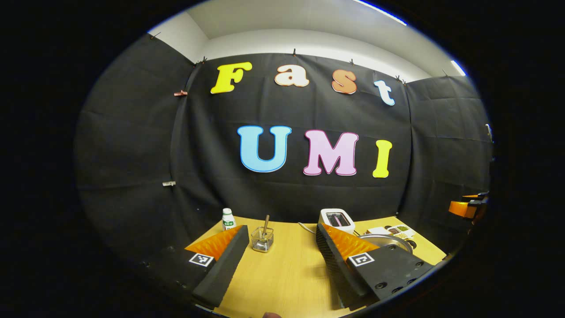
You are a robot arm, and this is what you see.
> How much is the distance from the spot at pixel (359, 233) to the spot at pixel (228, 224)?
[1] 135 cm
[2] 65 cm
2
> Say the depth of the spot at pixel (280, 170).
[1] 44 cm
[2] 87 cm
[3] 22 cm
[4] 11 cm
2
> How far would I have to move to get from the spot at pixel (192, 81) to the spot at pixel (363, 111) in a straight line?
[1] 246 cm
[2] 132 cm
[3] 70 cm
2
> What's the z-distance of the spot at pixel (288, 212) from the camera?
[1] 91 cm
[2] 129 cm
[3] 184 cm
1
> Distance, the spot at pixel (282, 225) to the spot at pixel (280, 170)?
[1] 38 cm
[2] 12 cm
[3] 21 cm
1
